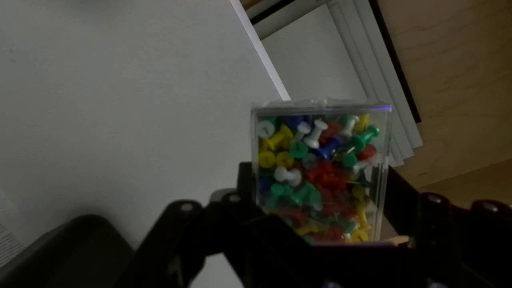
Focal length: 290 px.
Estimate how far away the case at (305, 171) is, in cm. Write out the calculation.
Physical span ≈ 6.8 cm
Opposite edges: (253, 170), (386, 173)
Apparent span = √((386 − 253)² + (173 − 170)²) = 133 px
Depth = focal length × physical span / apparent span = 290 × 6.8 / 133 = 14.8 cm
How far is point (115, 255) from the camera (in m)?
0.318
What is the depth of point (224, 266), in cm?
34.6
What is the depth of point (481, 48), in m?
0.350
